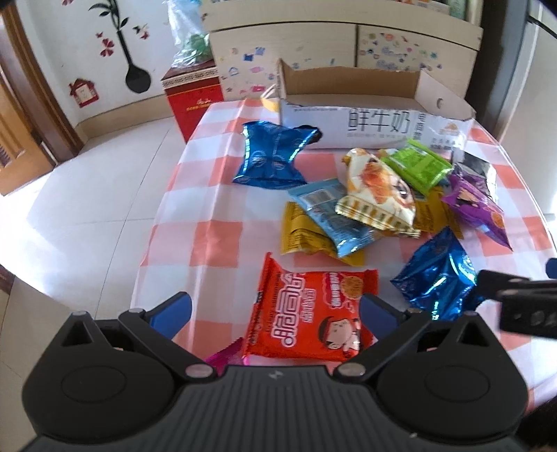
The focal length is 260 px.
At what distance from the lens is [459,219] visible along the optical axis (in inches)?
9.33

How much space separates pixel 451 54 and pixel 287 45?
0.327m

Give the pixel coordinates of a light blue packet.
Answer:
(331, 216)

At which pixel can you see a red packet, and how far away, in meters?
[310, 313], 0.197 meters

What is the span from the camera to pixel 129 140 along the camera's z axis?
94.4 cm

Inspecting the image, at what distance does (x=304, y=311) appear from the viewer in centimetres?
19.9

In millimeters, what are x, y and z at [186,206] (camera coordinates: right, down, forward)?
(-109, -33, 303)

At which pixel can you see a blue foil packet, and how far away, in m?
(435, 278), 0.185 m

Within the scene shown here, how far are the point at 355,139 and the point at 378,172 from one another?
11.1 centimetres

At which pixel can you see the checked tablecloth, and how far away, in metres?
(216, 240), 0.270 metres

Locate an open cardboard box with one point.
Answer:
[376, 122]

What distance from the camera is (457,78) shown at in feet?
1.202

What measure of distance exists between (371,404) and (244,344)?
6.40 inches

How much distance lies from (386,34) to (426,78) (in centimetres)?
10.9

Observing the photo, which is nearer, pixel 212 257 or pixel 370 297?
pixel 370 297

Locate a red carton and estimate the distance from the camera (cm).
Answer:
(195, 101), 64.7 cm

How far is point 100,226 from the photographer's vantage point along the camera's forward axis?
68.6 cm

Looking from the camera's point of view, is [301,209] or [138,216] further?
[138,216]

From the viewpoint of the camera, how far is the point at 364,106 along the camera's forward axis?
40.0 cm

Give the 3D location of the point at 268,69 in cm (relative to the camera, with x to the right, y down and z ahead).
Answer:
(-1.3, -30.8, 41.9)

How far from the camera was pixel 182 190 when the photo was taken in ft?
1.047

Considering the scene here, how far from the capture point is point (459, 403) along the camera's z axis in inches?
1.52

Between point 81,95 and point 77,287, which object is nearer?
point 77,287
